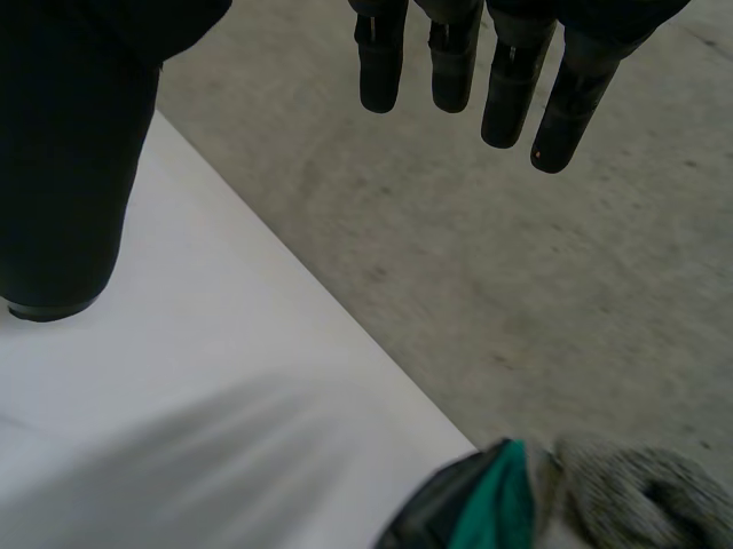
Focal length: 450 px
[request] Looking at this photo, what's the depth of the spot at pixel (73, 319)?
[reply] approx. 0.250 m
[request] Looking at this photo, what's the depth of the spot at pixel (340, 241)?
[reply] approx. 0.677 m
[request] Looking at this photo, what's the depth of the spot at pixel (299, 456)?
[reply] approx. 0.301 m
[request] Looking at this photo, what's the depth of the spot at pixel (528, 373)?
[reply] approx. 0.595 m
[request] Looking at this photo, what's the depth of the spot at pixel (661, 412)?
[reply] approx. 0.548 m
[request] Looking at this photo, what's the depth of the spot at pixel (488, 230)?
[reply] approx. 0.614 m
